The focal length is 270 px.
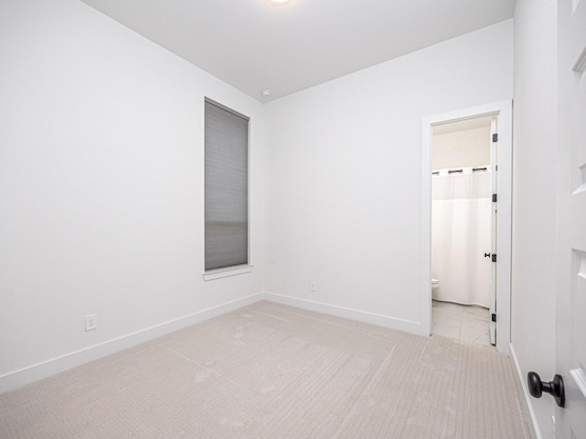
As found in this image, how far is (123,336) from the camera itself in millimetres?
2290

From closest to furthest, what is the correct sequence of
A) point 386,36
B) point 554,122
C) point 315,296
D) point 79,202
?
point 554,122
point 79,202
point 386,36
point 315,296

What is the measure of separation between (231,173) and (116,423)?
8.62ft

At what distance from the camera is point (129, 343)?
232cm

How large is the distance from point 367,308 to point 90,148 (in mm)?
3019

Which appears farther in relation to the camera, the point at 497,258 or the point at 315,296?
the point at 315,296

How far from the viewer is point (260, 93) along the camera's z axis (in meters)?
3.51

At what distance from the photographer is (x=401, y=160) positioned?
2749 millimetres

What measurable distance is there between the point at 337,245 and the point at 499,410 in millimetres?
1912

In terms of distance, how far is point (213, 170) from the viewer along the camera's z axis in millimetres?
3180

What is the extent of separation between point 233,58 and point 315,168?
4.93 ft

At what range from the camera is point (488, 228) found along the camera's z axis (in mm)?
3685

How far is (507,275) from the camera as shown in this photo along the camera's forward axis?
2268mm

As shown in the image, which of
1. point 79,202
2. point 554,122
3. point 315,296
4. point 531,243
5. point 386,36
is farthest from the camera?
point 315,296

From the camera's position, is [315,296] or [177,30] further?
[315,296]

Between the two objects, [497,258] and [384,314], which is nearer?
[497,258]

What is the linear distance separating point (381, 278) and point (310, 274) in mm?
889

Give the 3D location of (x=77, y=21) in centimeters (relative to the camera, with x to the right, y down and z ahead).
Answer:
(-166, -153, 203)

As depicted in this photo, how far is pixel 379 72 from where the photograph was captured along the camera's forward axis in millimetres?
2892

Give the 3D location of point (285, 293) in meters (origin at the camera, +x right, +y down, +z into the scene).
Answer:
(-0.11, 1.00, 3.61)

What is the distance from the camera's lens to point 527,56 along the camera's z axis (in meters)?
1.63

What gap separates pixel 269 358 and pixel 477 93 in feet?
9.59

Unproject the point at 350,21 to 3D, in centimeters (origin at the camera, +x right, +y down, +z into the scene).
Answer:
(49, -168, 227)
